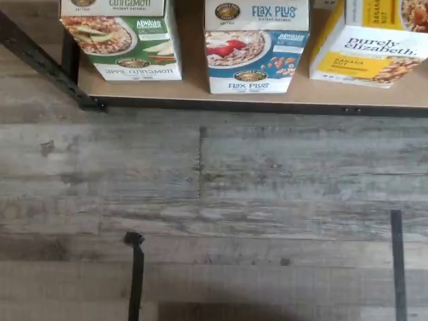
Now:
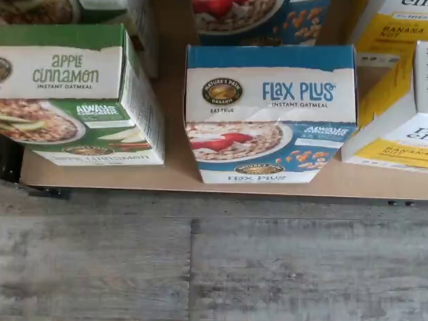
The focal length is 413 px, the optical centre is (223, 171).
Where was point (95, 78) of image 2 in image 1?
[148, 3]
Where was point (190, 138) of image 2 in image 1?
[206, 44]
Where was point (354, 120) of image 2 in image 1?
[307, 29]
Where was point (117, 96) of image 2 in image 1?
[162, 14]
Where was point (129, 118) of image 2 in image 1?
[167, 31]
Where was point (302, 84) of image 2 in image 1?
[276, 7]
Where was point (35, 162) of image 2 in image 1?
[88, 78]
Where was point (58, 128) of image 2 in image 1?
[120, 40]
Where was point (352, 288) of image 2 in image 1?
[317, 175]
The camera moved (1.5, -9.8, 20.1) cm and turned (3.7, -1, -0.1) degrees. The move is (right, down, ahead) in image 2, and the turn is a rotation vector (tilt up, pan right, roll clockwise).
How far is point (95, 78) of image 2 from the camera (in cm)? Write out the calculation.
Match in image 1: (148, 3)
Lens distortion: small
Corrected for the turn = (148, 3) rotated by (-3.7, 1, 0.1) degrees = (157, 34)
Parallax in x = 157 - 95 = 62 px
Pixels from centre = 157 - 223 = -66 px
Depth = (focal length × move right - pixels from centre × move ahead) / parallax = (413 × 1.5 - (-66) × 20.1) / 62 = (619.5 - (-1326.6)) / 62 = 1946.1 / 62 = 31.4 cm
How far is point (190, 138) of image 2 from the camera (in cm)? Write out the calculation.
Match in image 1: (206, 44)
Lens distortion: small
Corrected for the turn = (206, 44) rotated by (-3.7, 1, 0.1) degrees = (214, 73)
Parallax in y = 73 - 138 = -65 px
Pixels from centre = 73 - 171 = -98 px
Depth = (focal length × move down - pixels from centre × move ahead) / parallax = (413 × (-9.8) - (-98) × 20.1) / (-65) = (-4047.4 - (-1969.8)) / (-65) = -2077.6 / (-65) = 32.0 cm
